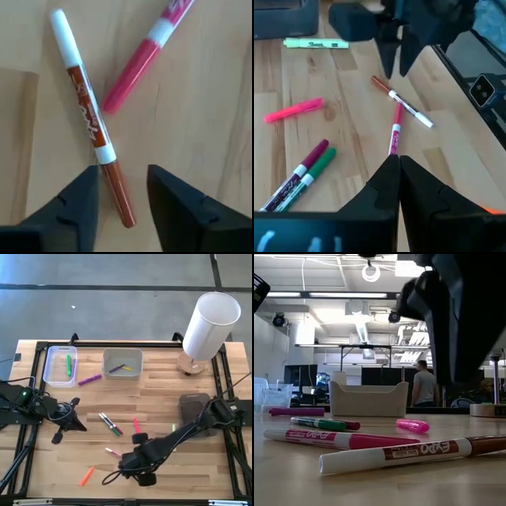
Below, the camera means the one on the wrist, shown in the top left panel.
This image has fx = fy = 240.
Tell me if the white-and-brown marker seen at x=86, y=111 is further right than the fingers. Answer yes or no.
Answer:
no
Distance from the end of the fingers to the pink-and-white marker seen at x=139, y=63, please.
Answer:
roughly 6.2 centimetres
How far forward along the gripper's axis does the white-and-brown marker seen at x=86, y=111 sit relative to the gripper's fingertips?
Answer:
roughly 3.7 centimetres
